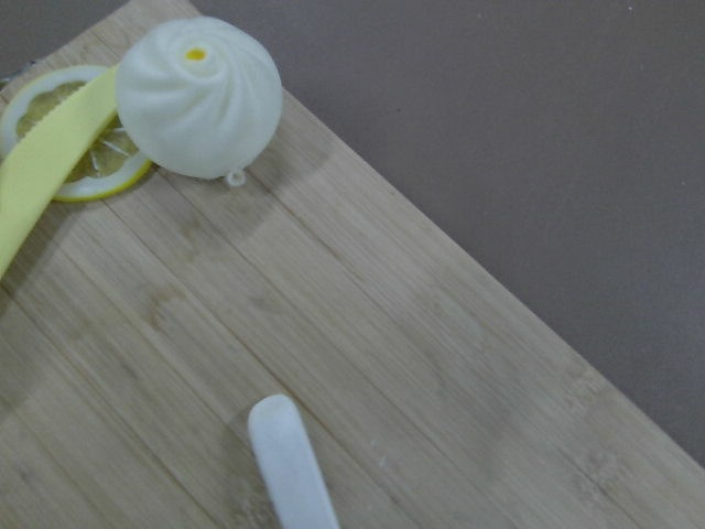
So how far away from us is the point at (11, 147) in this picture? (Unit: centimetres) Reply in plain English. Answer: The depth of the point at (11, 147) is 18.6 cm.
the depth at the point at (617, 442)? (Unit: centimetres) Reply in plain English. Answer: In this image, the depth of the point at (617, 442) is roughly 18.4 cm.
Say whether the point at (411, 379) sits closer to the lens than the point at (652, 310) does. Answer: Yes.
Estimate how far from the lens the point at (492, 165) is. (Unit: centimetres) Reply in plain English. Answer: The point at (492, 165) sits 22.8 cm from the camera.
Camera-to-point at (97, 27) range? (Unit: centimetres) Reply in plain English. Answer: The camera sees the point at (97, 27) at a depth of 21.0 cm.
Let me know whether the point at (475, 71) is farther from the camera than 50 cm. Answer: No.
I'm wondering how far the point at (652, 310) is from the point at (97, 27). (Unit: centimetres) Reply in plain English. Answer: The straight-line distance between the point at (97, 27) and the point at (652, 310) is 25.9 cm.
